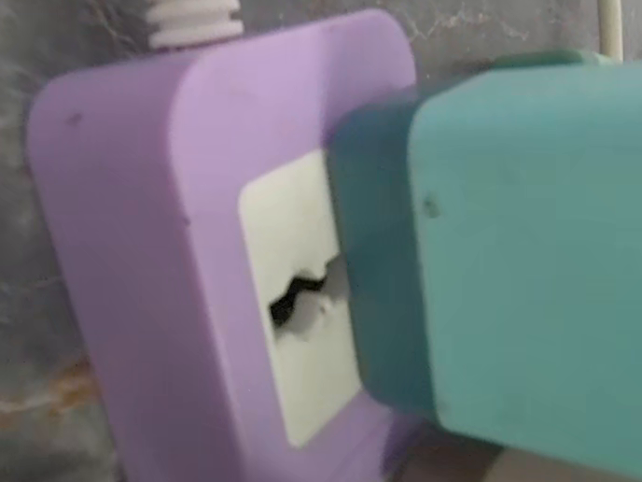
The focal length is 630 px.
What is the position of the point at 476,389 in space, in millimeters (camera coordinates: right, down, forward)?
(19, 17, 81)

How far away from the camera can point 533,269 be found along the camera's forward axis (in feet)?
0.232

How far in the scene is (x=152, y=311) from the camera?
2.98 inches

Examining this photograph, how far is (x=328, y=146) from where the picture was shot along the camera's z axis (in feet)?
0.272

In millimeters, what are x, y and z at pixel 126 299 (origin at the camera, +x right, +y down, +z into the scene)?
(-25, 7, 78)

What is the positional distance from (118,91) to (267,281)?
27 mm

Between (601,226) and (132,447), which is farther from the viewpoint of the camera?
(132,447)

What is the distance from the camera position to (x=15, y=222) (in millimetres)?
82

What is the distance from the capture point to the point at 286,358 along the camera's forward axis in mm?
80

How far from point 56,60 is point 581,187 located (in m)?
0.068

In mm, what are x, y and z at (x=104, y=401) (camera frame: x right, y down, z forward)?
(-33, 23, 93)

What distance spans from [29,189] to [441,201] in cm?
5.4

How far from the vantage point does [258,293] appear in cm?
7.5

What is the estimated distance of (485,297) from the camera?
0.075 meters

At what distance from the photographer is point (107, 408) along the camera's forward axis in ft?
0.300

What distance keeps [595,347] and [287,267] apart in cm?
3.5

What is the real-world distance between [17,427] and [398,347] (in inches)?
2.11

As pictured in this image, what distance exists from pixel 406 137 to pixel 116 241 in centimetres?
3.7

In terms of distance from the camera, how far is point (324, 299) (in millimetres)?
84
